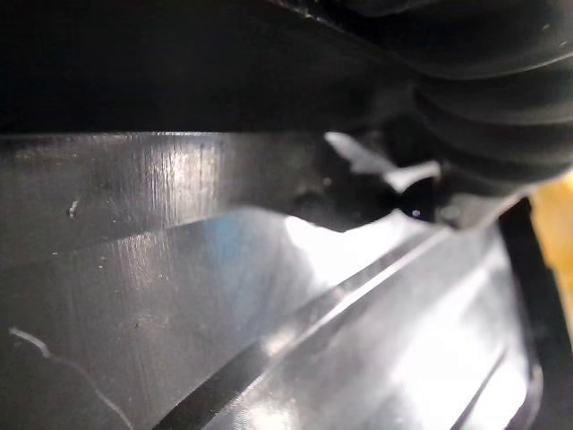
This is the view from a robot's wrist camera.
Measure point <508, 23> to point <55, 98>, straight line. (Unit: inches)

4.6 inches

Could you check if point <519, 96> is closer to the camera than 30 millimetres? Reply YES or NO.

NO

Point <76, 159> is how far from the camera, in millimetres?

90 millimetres

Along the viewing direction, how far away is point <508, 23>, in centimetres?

5.1 centimetres

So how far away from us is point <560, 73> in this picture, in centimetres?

6.5 centimetres

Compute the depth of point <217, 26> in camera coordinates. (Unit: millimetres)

65 millimetres

